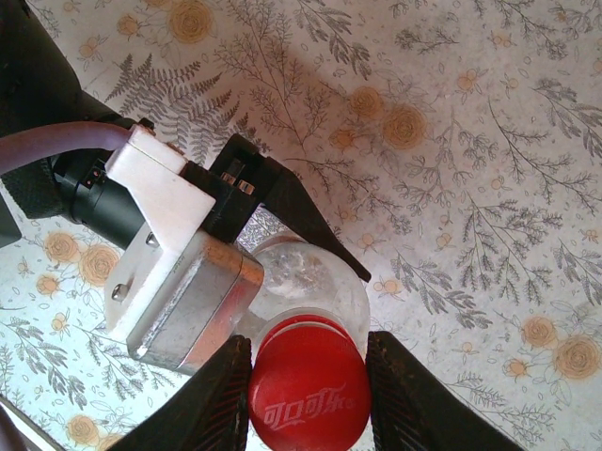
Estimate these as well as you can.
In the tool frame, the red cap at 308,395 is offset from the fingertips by 0 millimeters left, 0 millimeters down and 13 millimeters back.
